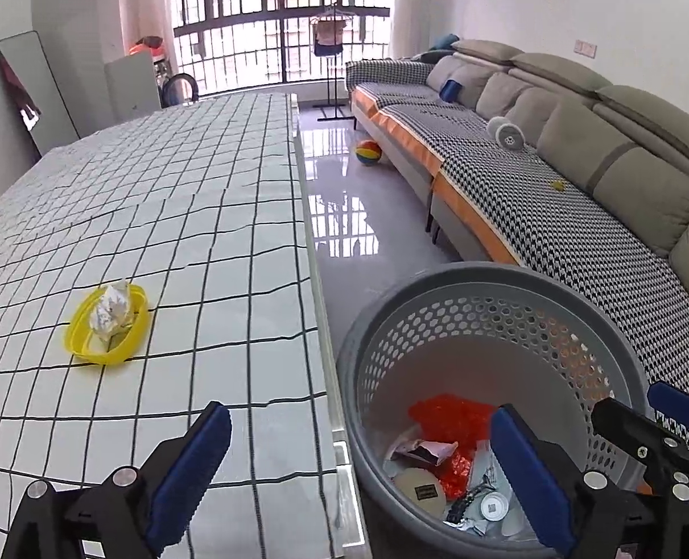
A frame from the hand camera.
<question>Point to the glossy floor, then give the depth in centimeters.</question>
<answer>[355, 215], 173.8 cm</answer>
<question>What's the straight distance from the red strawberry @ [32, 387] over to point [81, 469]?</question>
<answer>This image doesn't seem to have a red strawberry in it.</answer>
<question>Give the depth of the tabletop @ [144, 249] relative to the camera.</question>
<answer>30.6 cm</answer>
